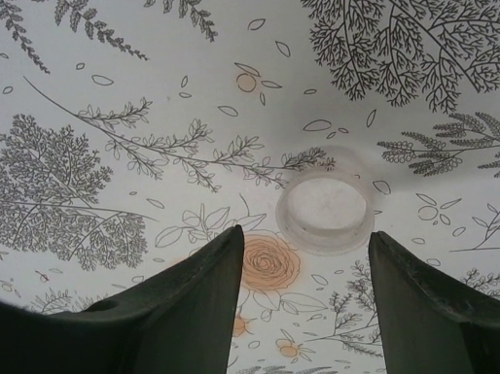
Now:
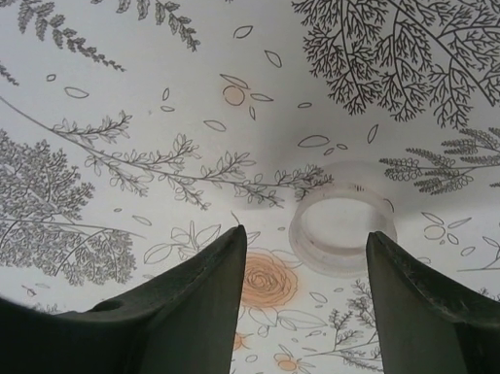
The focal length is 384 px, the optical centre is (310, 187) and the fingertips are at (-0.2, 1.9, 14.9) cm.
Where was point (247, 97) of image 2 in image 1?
[258, 84]
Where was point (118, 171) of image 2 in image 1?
[136, 155]
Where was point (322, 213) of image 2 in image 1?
[323, 195]
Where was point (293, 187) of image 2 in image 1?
[297, 169]
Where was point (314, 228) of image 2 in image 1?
[316, 211]
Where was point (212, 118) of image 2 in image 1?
[226, 103]
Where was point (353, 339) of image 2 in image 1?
[352, 322]
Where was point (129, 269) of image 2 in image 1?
[141, 253]
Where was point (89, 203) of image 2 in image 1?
[106, 187]
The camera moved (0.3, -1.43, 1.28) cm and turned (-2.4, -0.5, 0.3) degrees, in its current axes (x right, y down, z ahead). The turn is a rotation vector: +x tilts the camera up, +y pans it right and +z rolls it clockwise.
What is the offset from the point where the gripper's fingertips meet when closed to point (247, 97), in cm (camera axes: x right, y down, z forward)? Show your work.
Same point in image 1: (258, 84)
Lens distortion: small
Corrected for the turn = (258, 84) rotated by (2.4, 0.5, -0.3) degrees = (260, 67)
Disparity in y = 67 - 97 = -30 px
Pixels from centre = 67 - 187 = -120 px
Depth = (focal length · move down - pixels from centre · move ahead) / disparity = (384 · (-1.43) - (-120) · 1.28) / (-30) = (-549.12 - (-153.6)) / (-30) = -395.52 / (-30) = 13.2 cm
Right of the camera = (x - centre x) · depth / focal length = (247 - 310) · 13.2 / 384 = -2.2 cm
Down from the camera = (y - centre y) · depth / focal length = (97 - 187) · 13.2 / 384 = -3.1 cm
Offset = (right, down, depth) - fingertips = (-2.2, -3.1, 13.2) - (-0.2, 1.9, 14.9) = (-2.0, -5.0, -1.7) cm
Between the fingers? no
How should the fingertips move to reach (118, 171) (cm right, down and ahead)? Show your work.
Same point in image 1: (136, 155)
Lens distortion: small
Corrected for the turn = (136, 155) rotated by (2.4, 0.5, -0.3) degrees = (139, 140)
Disparity in y = 140 - 171 = -31 px
Pixels from centre = 140 - 187 = -47 px
Depth = (focal length · move down - pixels from centre · move ahead) / disparity = (384 · (-1.43) - (-47) · 1.28) / (-31) = (-549.12 - (-60.16)) / (-31) = -488.96 / (-31) = 15.8 cm
Right of the camera = (x - centre x) · depth / focal length = (118 - 310) · 15.8 / 384 = -7.9 cm
Down from the camera = (y - centre y) · depth / focal length = (171 - 187) · 15.8 / 384 = -0.7 cm
Offset = (right, down, depth) - fingertips = (-7.9, -0.7, 15.8) - (-0.2, 1.9, 14.9) = (-7.7, -2.6, 0.9) cm
Between the fingers? no
